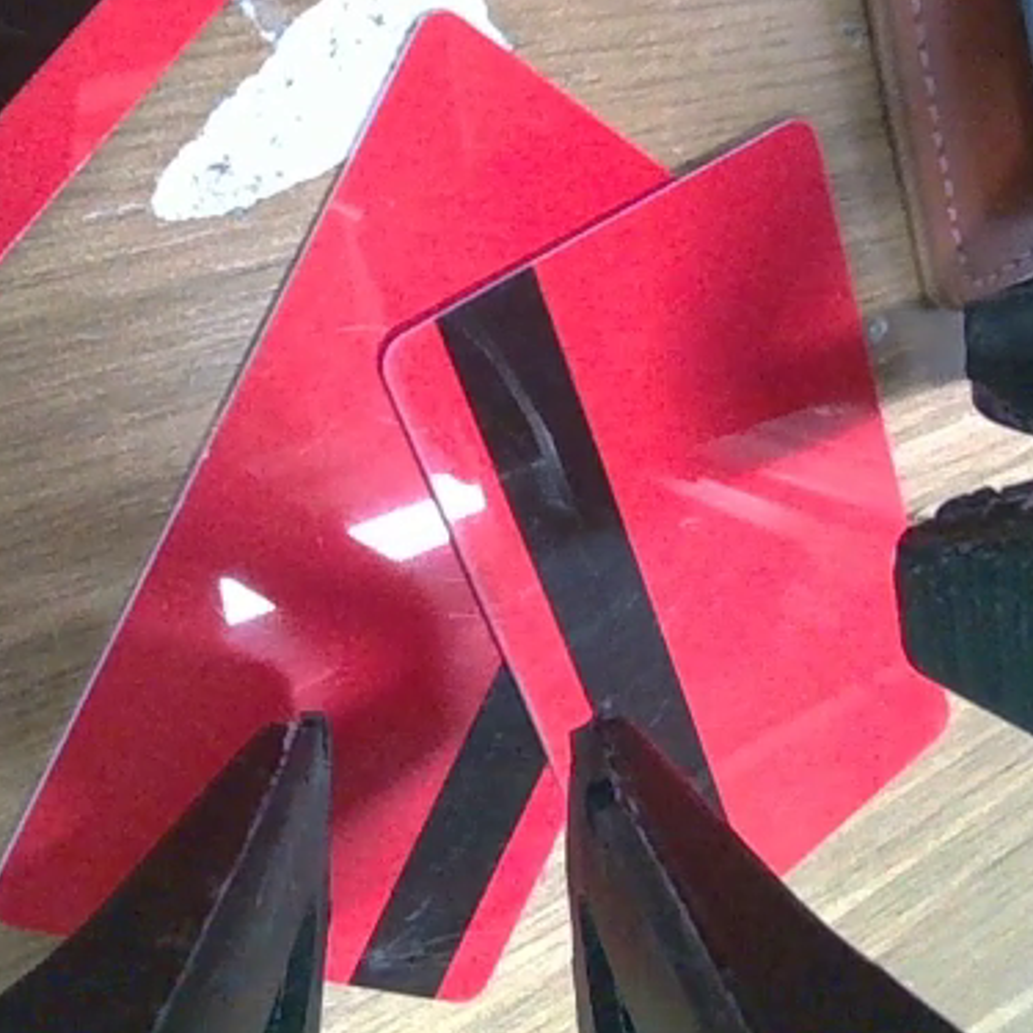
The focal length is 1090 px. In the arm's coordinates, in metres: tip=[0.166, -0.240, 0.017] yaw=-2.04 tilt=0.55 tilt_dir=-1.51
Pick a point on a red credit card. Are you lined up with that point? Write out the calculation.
Red credit card: pixel (643, 420)
Where the gripper would land: (399, 743)
Error right in the image ≈ 0.027 m
Error up in the image ≈ 0.029 m
Image right, in the arm's axes = (cos(yaw), sin(yaw)) = (cos(-2.04), sin(-2.04)) = (-0.452, -0.892)
Image up, in the arm's axes = (-sin(yaw), cos(yaw)) = (0.892, -0.452)
Move = error right × image right + error up × image up = 0.027 × (-0.452, -0.892) + 0.029 × (0.892, -0.452) = (0.014, -0.037) m
Goal = tip + move = (0.166, -0.240) + (0.014, -0.037) = (0.180, -0.277) m
Distance to move = √(0.014² + (-0.037)²) = 0.040 m
Lined up (within 0.02 m)? 0.040 ≥ 0.02, so no
